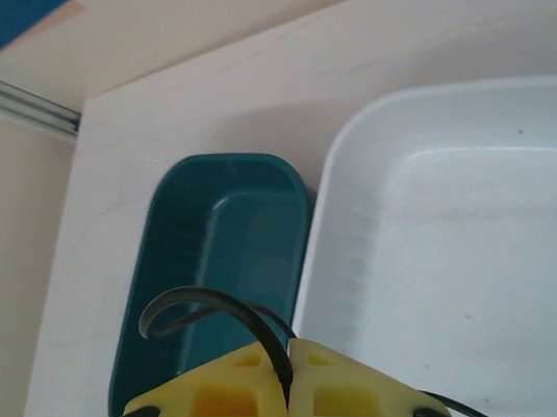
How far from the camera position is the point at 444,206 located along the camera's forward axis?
10.48 inches

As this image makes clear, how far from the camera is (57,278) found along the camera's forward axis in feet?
1.81

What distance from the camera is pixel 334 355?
0.08m

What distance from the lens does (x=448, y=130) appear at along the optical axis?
255mm

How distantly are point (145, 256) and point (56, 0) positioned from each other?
0.27m

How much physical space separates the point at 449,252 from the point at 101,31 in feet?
1.37

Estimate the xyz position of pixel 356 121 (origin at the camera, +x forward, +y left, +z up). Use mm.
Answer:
(250, -48, 53)

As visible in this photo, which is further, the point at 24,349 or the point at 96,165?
the point at 24,349

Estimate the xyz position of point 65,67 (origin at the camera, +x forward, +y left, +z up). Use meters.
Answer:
(0.524, 0.273, 0.181)

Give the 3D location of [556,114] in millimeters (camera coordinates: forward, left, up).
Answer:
(211, -145, 49)

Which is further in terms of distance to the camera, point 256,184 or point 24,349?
point 24,349

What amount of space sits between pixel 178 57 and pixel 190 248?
240 mm

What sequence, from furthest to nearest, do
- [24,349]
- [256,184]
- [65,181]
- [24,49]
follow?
[65,181]
[24,349]
[24,49]
[256,184]

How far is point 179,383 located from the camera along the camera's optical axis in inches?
2.79

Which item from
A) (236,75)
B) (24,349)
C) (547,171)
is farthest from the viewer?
(24,349)

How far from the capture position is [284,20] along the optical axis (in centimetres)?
40.2

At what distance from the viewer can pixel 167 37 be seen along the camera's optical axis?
0.45m

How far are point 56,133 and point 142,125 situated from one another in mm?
230

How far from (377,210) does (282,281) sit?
9.8 centimetres

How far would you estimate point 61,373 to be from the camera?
49.6 cm

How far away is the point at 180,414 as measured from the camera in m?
0.06

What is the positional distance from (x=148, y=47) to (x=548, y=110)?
40.9 centimetres

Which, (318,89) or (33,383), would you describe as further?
(33,383)
